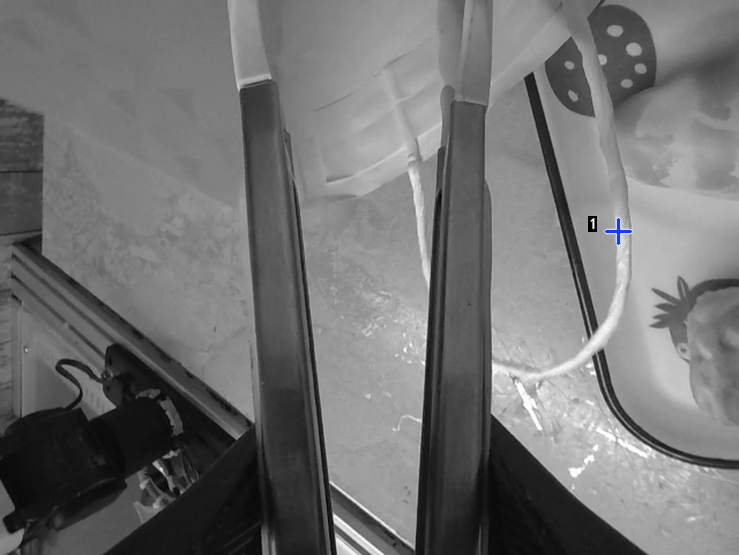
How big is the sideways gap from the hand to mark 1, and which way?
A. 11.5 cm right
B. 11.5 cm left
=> A.
